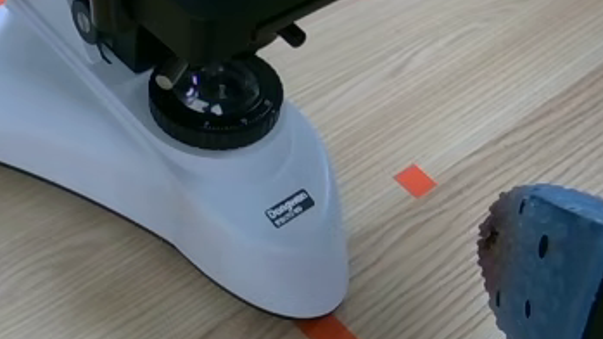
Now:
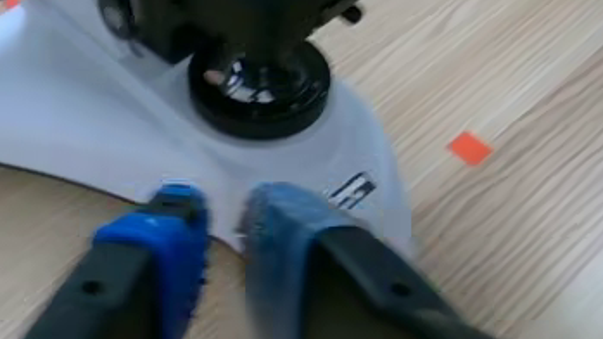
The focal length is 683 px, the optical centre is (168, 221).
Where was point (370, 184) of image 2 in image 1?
[309, 200]
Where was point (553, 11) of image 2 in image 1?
[508, 63]
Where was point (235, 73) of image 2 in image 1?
[193, 85]
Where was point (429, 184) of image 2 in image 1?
[373, 210]
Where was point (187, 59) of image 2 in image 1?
[150, 69]
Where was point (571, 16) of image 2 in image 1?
[523, 69]
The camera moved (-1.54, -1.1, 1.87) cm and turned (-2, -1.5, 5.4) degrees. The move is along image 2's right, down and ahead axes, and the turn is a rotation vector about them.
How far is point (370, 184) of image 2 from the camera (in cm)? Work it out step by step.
In image 1: (309, 200)
Lens distortion: small
Corrected for the turn = (309, 200) rotated by (2, 1.5, -5.4) degrees = (324, 162)
Shift in x = 324 − 370 = -46 px
Pixels from centre = 324 − 168 = 156 px
Depth = (focal length × move right − pixels from centre × move ahead) / shift = (683 × (-1.54) − 156 × 1.87) / (-46) = (-1051.82 − 291.72) / (-46) = -1343.54 / (-46) = 29.2 cm
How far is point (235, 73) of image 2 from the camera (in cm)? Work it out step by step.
In image 1: (193, 85)
Lens distortion: small
Corrected for the turn = (193, 85) rotated by (2, 1.5, -5.4) degrees = (197, 57)
Shift in x = 197 − 235 = -38 px
Pixels from centre = 197 − 168 = 29 px
Depth = (focal length × move right − pixels from centre × move ahead) / shift = (683 × (-1.54) − 29 × 1.87) / (-38) = (-1051.82 − 54.23) / (-38) = -1106.05 / (-38) = 29.1 cm
